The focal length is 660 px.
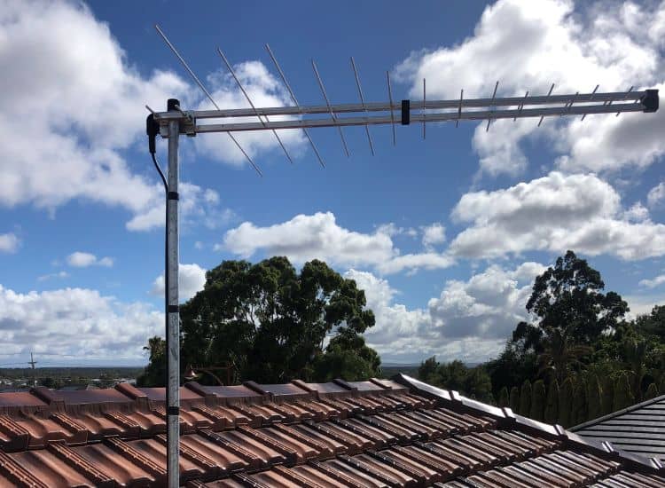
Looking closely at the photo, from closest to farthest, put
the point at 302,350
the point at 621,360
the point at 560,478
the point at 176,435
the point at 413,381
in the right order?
the point at 176,435
the point at 560,478
the point at 413,381
the point at 302,350
the point at 621,360

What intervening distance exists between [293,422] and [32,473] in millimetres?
2712

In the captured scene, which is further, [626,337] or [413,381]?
[626,337]

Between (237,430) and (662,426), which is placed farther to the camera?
(662,426)

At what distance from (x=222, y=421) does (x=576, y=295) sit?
61.2 m

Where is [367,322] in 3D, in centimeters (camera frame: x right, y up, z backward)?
(199, -446, -3731)

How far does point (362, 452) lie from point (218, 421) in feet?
4.20

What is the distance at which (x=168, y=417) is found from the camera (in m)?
3.29

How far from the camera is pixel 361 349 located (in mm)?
36250

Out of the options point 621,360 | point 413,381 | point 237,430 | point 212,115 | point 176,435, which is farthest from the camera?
point 621,360

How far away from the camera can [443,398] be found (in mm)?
8023

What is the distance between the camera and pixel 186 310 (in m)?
36.7

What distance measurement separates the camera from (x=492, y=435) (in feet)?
24.1

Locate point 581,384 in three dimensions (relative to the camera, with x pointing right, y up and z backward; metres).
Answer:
(14.13, -7.98, -37.28)

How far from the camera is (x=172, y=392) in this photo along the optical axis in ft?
10.8

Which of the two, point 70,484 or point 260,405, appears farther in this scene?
point 260,405

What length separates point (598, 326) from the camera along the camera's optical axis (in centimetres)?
6031

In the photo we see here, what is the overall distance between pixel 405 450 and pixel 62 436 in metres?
3.08

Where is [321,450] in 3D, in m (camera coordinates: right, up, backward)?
(-0.09, -1.62, -5.15)

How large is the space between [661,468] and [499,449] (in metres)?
2.76

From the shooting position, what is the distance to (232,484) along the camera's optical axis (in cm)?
416

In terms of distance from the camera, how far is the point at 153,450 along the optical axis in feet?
13.7

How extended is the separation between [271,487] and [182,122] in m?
2.38
